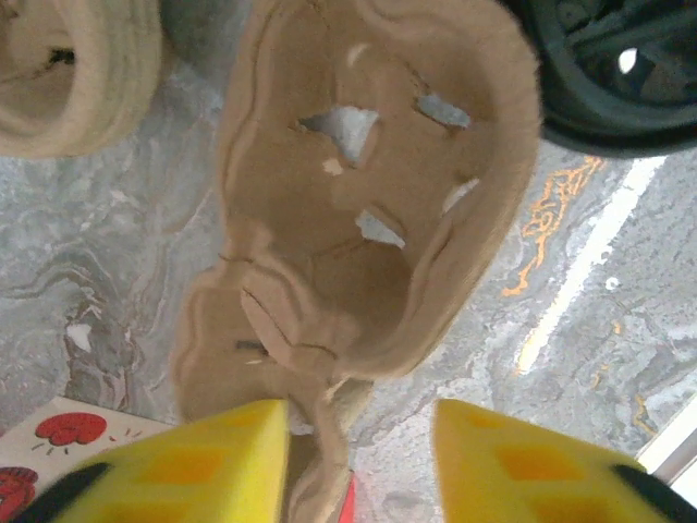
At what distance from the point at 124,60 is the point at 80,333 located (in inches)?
7.81

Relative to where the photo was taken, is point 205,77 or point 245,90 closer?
point 245,90

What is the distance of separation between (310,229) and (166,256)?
9.8 centimetres

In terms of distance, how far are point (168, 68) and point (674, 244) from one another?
0.204 metres

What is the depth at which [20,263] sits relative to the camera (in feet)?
0.803

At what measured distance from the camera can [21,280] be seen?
0.251 metres

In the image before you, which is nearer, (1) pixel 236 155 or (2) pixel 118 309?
(1) pixel 236 155

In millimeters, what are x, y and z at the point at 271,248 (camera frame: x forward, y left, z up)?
(145, 28, 4)

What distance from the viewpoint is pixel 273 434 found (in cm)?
8.1

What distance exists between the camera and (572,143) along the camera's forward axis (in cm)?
11.5

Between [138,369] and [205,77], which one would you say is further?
[138,369]

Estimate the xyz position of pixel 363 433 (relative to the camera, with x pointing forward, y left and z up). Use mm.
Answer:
(226, -5, -90)

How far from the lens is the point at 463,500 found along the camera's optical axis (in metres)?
0.069

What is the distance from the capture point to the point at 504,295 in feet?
0.571

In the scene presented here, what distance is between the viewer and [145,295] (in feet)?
0.749

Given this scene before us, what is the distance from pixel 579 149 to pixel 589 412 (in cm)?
12.5

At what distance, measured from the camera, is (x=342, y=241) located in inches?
6.04

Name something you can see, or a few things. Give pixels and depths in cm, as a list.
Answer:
- single pulp cup carrier (370, 207): 16.2 cm
- marble table (610, 327): 16.7 cm
